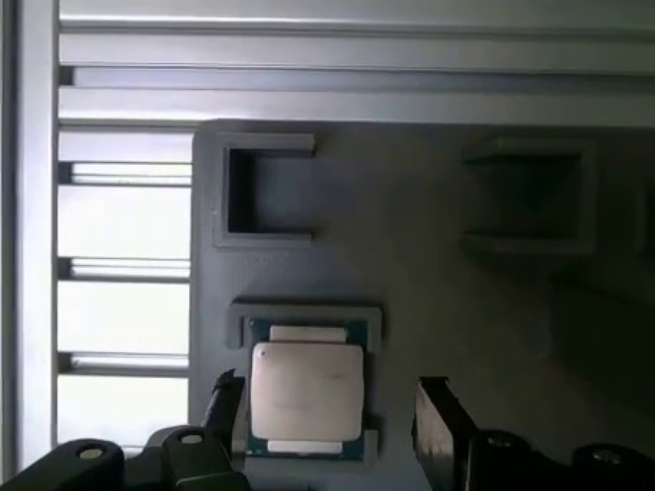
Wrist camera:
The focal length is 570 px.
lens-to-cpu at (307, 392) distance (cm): 21.4
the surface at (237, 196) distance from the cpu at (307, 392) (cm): 7.8
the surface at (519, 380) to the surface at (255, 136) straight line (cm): 14.3
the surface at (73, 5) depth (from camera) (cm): 21.9
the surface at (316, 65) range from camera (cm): 22.6
